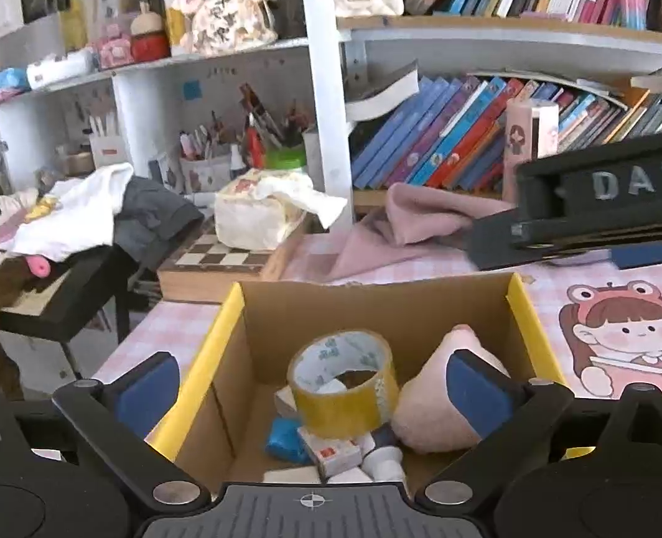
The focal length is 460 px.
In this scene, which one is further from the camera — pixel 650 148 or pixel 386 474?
pixel 386 474

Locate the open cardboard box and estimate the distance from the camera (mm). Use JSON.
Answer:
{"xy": [375, 306], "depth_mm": 385}

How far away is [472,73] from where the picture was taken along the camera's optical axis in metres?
0.685

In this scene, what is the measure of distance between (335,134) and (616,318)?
46.4 centimetres

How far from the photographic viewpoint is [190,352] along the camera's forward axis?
1.629ft

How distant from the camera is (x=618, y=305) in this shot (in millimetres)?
493

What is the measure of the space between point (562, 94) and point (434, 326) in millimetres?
503

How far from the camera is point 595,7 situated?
561mm

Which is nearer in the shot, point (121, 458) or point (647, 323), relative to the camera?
point (121, 458)

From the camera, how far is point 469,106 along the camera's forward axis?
688 millimetres

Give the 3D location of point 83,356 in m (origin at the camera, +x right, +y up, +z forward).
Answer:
(-0.685, -0.252, 1.149)

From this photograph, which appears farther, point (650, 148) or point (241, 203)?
point (241, 203)

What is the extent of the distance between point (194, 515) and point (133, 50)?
0.843m

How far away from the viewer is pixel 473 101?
681 millimetres

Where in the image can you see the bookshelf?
[531, 33]

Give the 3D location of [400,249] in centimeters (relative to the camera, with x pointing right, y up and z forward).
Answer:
(9.5, 2.7, 62.9)

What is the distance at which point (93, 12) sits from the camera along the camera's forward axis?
34.89 inches

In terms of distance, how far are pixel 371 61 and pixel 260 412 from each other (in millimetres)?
722

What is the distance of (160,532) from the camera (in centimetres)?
5.2
